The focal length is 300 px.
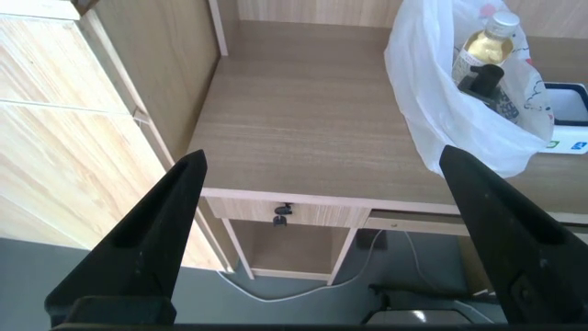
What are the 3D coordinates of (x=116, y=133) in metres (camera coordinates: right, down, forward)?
(-0.237, -0.054, 0.426)

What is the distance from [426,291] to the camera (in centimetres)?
100.7

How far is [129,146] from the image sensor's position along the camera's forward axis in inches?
17.63

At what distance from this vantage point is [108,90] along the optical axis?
0.355 meters

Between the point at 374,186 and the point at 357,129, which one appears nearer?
the point at 374,186

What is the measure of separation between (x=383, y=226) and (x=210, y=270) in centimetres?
69.3

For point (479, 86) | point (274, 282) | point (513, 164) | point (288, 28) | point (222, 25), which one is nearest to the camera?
point (513, 164)

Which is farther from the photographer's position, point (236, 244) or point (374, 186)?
point (236, 244)

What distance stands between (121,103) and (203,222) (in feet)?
1.169

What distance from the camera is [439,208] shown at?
0.441 m

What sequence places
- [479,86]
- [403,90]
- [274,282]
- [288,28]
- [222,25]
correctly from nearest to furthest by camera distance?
[479,86]
[403,90]
[222,25]
[288,28]
[274,282]

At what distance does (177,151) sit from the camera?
50.2 centimetres

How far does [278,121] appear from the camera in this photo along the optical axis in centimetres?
52.1

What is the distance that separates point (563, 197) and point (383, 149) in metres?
0.271

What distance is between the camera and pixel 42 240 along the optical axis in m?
1.020

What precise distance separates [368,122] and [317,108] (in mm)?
93

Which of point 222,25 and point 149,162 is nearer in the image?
point 149,162

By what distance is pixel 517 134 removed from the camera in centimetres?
34.3

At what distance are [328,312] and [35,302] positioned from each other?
37.57 inches

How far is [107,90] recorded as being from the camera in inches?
14.01

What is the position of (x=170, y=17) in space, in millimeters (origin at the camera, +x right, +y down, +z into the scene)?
(-165, -218, 431)

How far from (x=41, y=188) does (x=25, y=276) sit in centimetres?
68.4

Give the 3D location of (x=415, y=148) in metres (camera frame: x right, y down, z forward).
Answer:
(0.206, -0.039, 0.495)
